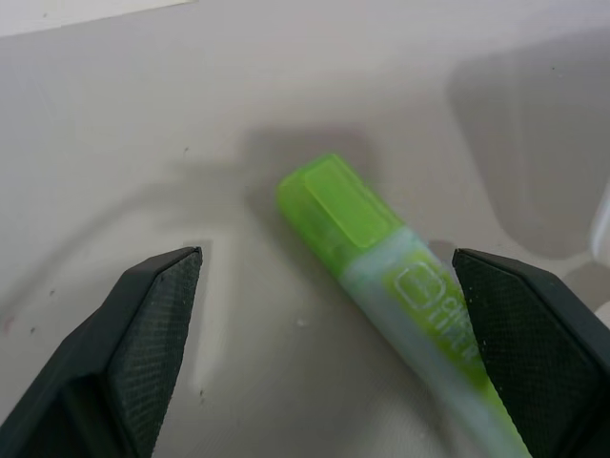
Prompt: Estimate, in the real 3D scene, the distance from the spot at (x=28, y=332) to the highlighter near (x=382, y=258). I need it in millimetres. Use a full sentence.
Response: Going straight from the spot at (x=28, y=332) to the highlighter near (x=382, y=258) covers 96 millimetres.

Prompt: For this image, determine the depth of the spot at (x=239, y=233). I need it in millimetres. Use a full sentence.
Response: Relative to the camera, the spot at (x=239, y=233) sits at a depth of 115 millimetres.

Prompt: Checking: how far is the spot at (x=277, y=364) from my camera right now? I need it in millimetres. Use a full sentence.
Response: Seen from the camera, the spot at (x=277, y=364) lies at a depth of 97 millimetres.

